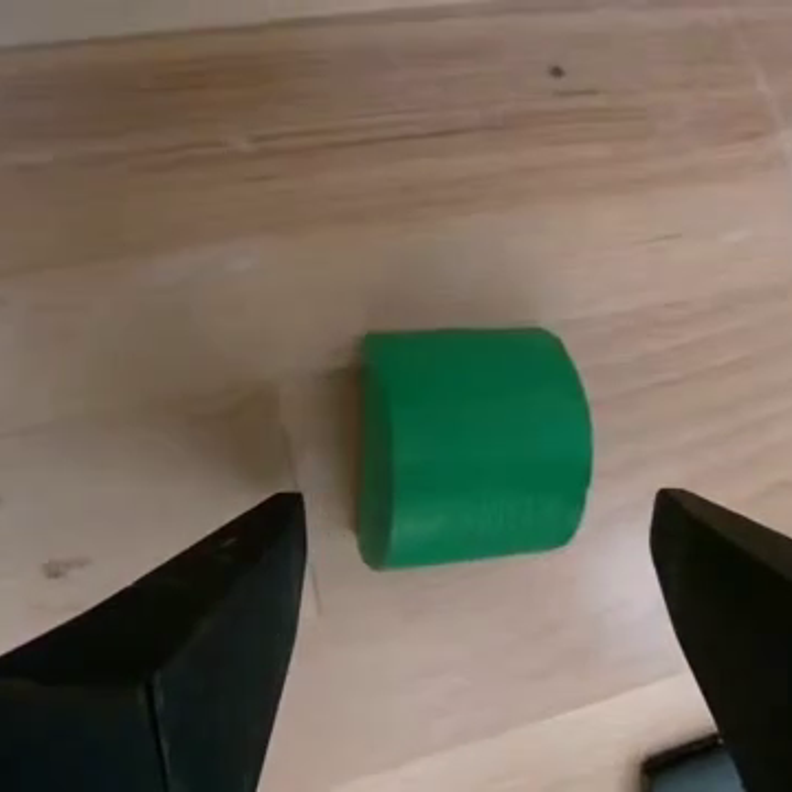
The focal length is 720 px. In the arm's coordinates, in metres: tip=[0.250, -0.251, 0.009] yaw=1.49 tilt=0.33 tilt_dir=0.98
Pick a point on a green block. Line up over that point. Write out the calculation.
Green block: at (471, 447)
Going straight down, the gripper lands at: (472, 526)
Error right in the picture ≈ -0.001 m
Error up in the picture ≈ 0.017 m
Picture right, in the arm's axes = (cos(yaw), sin(yaw)) = (cos(1.49), sin(1.49)) = (0.081, 0.997)
Picture up, in the arm's axes = (-sin(yaw), cos(yaw)) = (-0.997, 0.081)
Move = error right · picture right + error up · picture up = -0.001 · (0.081, 0.997) + 0.017 · (-0.997, 0.081) = (-0.017, 0.000) m
Target = tip + move = (0.250, -0.251) + (-0.017, 0.000) = (0.233, -0.251) m
Length of the move = √((-0.017)² + 0.000²) = 0.017 m
Already lined up (within 0.02 m)? 0.017 < 0.02, so yes
